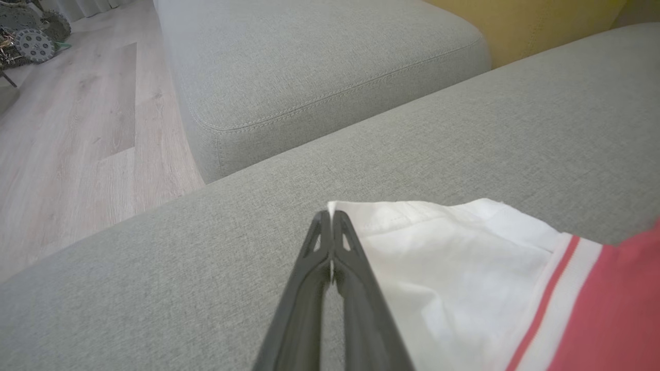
Q: what is distance of pixel (x=489, y=265) to the camera
(A) 136 mm (B) 267 mm
A: (A) 136 mm
Q: In the actual world, pixel (x=567, y=256) is how far from the white fabric at (x=443, y=257)?
(A) 215 mm (B) 68 mm (C) 121 mm
A: (B) 68 mm
Q: So how far away from us is the white fabric at (x=443, y=257) in this picture?
(A) 140 mm (B) 98 mm
A: (A) 140 mm
Q: What depth does the camera see pixel (x=260, y=120) at?
(A) 650 mm (B) 343 mm
A: (B) 343 mm
